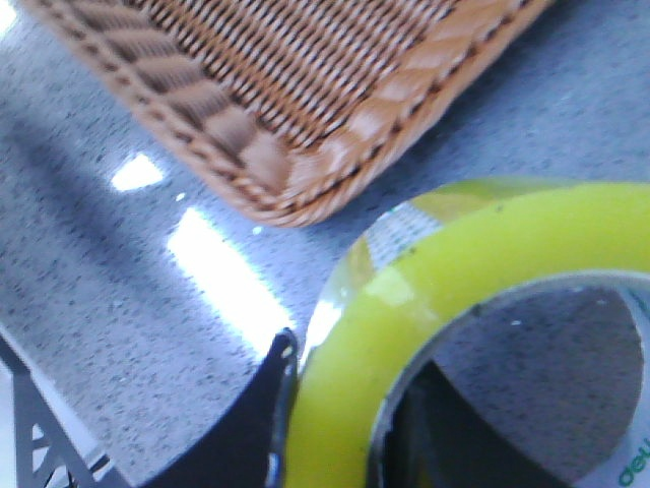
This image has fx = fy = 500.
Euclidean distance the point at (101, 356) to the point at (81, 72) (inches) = 6
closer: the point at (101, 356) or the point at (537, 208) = point at (537, 208)
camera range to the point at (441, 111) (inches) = 8
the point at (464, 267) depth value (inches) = 3
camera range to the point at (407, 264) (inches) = 3
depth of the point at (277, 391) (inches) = 4
